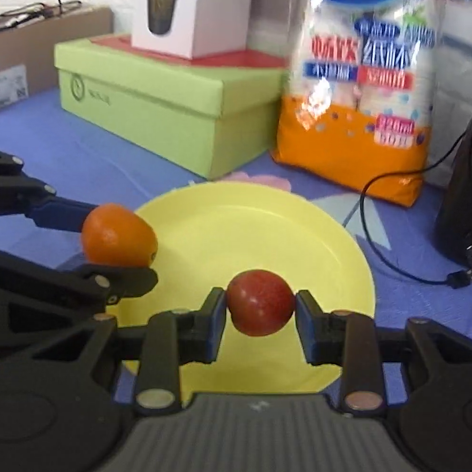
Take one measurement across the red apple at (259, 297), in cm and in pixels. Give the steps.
True size: about 2.6 cm
Edge pixels: (251, 270), (270, 334)
Size in pixels = sqrt((270 - 251)^2 + (334 - 270)^2) = 67 px
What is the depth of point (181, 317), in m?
0.097
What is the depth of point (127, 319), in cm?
19.6
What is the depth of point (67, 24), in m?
0.455
